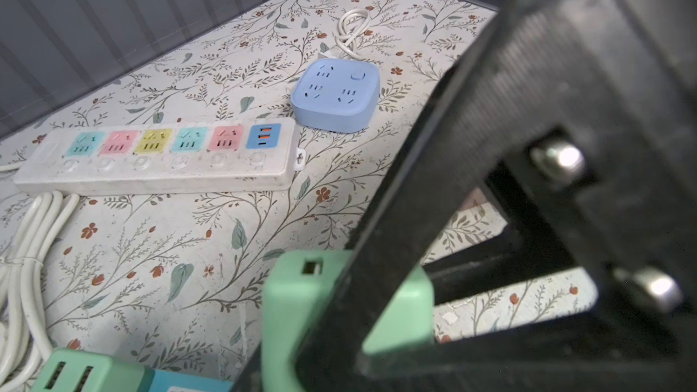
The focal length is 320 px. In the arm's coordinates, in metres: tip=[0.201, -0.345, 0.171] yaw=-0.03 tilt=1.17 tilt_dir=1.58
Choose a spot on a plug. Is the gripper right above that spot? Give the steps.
Plug: pixel (286, 306)
Where the gripper would land: (344, 356)
Error right in the picture ≈ -0.009 m
Error up in the picture ≈ 0.002 m
Picture right, in the arm's axes = (cos(yaw), sin(yaw)) = (cos(-0.03), sin(-0.03)) = (1.000, -0.030)
Picture up, in the arm's axes = (-sin(yaw), cos(yaw)) = (0.030, 1.000)
Move = error right * picture right + error up * picture up = -0.009 * (1.000, -0.030) + 0.002 * (0.030, 1.000) = (-0.009, 0.002) m
Goal = tip + move = (0.201, -0.345) + (-0.009, 0.002) = (0.192, -0.343) m
Distance to move = sqrt((-0.009)^2 + 0.002^2) = 0.009 m
Lined up (within 0.02 m)? 0.009 < 0.02, so yes
